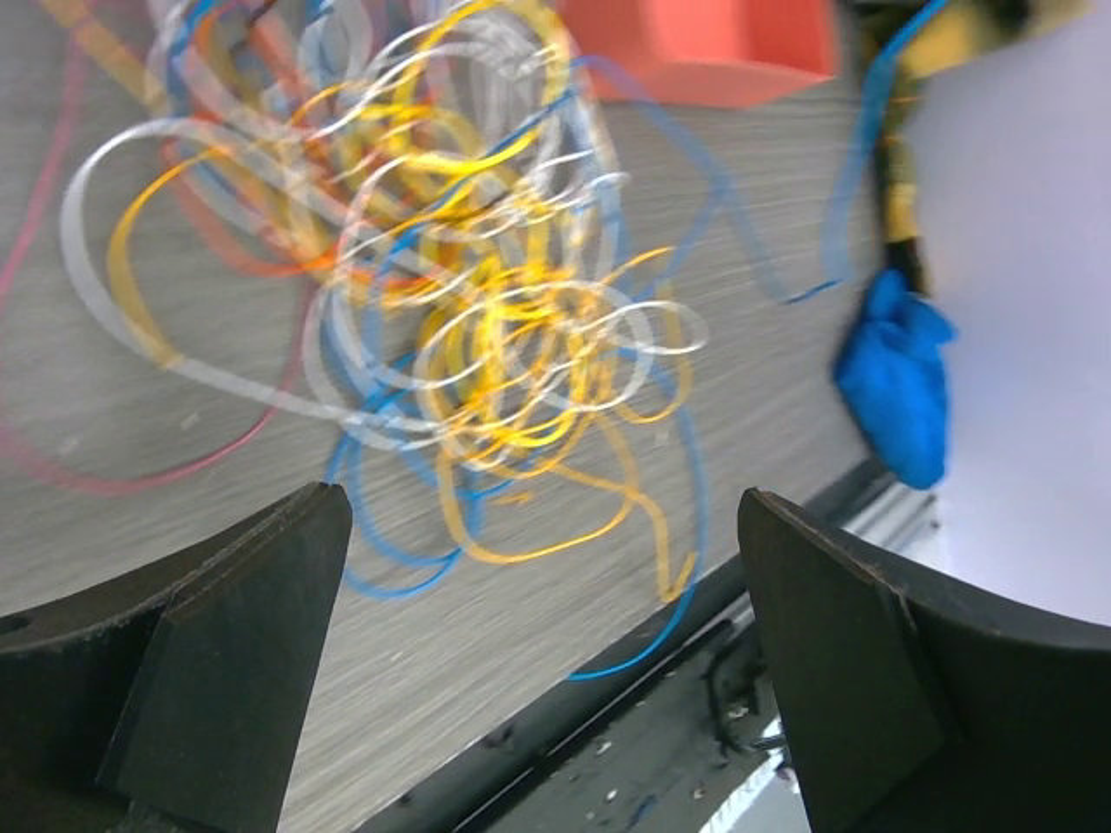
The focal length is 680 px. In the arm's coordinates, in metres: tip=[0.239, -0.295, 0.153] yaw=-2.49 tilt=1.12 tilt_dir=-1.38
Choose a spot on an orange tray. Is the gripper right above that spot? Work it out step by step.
Orange tray: pixel (742, 44)
Going straight down, the gripper lands at: (290, 485)
Error right in the image ≈ 0.286 m
Error up in the image ≈ 0.285 m
Image right, in the arm's axes = (cos(yaw), sin(yaw)) = (cos(-2.49), sin(-2.49)) = (-0.795, -0.606)
Image up, in the arm's axes = (-sin(yaw), cos(yaw)) = (0.606, -0.795)
Move = error right × image right + error up × image up = 0.286 × (-0.795, -0.606) + 0.285 × (0.606, -0.795) = (-0.055, -0.400) m
New position = tip + move = (0.239, -0.295) + (-0.055, -0.400) = (0.184, -0.695) m
Distance to move = √((-0.055)² + (-0.400)²) = 0.404 m
Lined up (within 0.02 m)? 0.404 ≥ 0.02, so no
